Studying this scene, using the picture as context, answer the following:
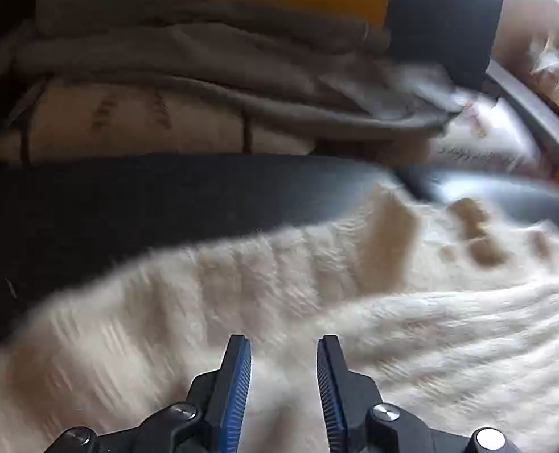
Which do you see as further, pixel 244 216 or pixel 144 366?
pixel 244 216

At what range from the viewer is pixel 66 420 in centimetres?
11.4

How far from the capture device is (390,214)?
0.188 meters

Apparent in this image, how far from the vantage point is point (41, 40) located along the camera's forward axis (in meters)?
0.474

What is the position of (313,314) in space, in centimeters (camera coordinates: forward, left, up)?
(16.6, -1.7, -4.3)

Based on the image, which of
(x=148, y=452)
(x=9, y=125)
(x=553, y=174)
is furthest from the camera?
(x=553, y=174)

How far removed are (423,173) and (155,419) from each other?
0.313 meters

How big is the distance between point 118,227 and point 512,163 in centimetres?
74.5

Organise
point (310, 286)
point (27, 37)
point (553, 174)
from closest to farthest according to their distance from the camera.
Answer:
point (310, 286)
point (27, 37)
point (553, 174)

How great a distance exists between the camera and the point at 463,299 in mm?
186

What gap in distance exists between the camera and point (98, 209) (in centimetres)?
22.0

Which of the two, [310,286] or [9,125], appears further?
[9,125]

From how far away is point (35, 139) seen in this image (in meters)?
0.386

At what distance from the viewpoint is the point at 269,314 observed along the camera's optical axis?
0.166 meters

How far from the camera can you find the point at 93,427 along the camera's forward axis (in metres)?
0.115

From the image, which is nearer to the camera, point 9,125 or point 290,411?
point 290,411

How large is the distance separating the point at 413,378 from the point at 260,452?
0.080 m

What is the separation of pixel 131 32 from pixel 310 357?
0.590m

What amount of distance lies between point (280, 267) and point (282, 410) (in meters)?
0.074

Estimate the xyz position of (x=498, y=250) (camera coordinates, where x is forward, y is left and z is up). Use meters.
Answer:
(0.225, -0.164, -0.016)

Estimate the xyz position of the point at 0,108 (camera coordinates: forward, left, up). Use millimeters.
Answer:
(408, 451, 199)

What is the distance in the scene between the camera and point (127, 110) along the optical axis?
1.422 feet

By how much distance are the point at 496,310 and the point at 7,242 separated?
1.085ft
